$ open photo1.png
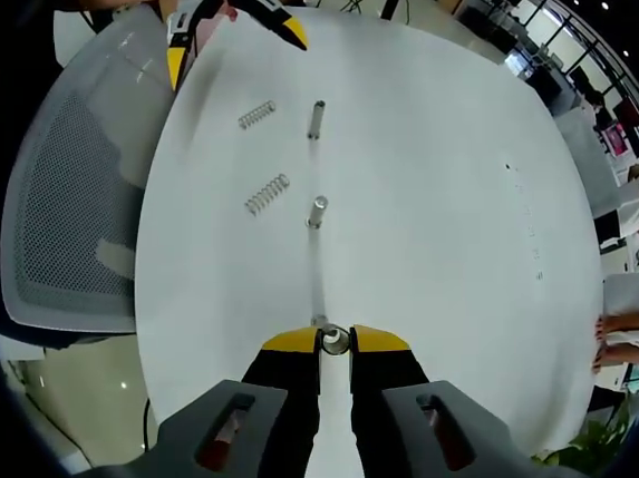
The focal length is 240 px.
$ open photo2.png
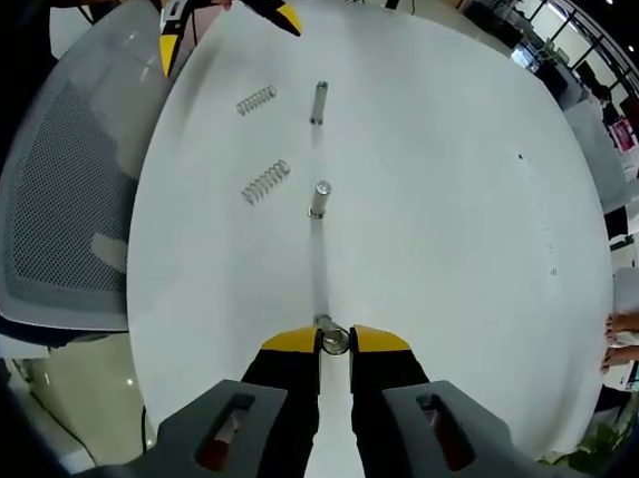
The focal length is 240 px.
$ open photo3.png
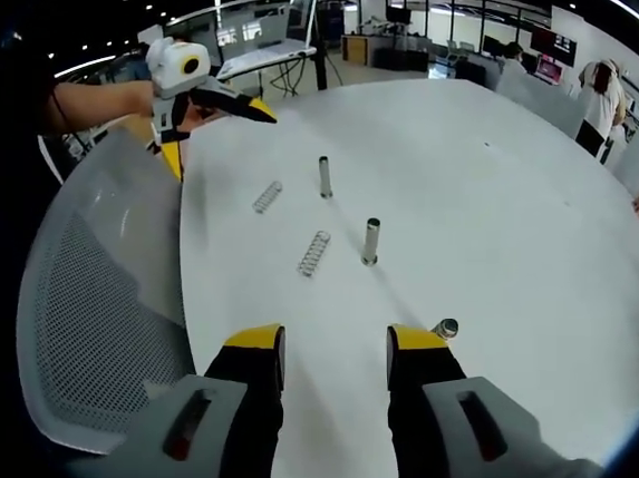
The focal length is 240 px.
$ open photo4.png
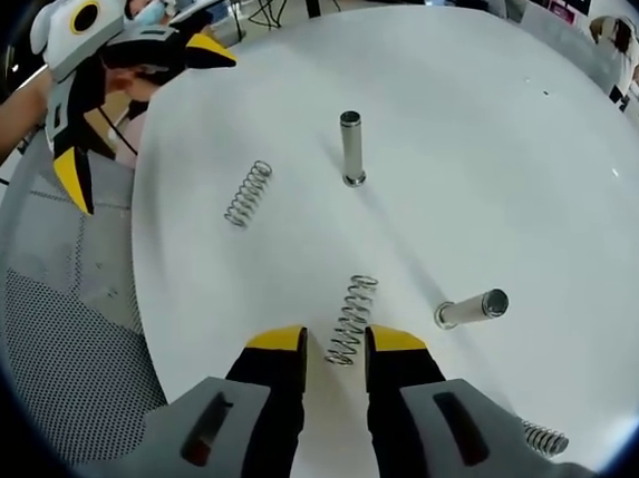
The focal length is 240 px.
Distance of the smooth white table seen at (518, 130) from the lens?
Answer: Its depth is about 0.16 m.
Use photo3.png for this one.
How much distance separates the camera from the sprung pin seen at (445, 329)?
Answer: Maybe 0.13 m.
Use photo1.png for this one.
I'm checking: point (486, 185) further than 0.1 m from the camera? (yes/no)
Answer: yes
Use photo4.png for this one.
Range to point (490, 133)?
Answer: Depth: 0.16 m.
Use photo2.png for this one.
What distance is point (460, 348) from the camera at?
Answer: I'd say 0.21 m.
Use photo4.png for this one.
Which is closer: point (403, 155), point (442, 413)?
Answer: Point (442, 413) is the nearer one.
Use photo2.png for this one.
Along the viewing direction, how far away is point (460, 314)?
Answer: Roughly 0.21 m from the viewpoint.
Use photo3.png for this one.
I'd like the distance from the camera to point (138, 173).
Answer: That's 0.30 m.
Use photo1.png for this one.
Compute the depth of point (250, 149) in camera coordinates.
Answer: Looks like 0.26 m.
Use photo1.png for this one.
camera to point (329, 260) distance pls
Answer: Its depth is about 0.24 m.
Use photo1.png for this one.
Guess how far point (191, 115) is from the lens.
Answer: Estimated at 0.26 m.
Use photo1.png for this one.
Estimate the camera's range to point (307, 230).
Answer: Depth: 0.24 m.
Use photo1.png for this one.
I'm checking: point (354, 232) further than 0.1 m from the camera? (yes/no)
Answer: yes
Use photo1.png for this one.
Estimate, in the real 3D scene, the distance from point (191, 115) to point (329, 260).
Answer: Close to 0.27 m.
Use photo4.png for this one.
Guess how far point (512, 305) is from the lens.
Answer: Maybe 0.11 m.
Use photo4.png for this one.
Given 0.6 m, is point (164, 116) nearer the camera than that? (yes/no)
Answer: yes
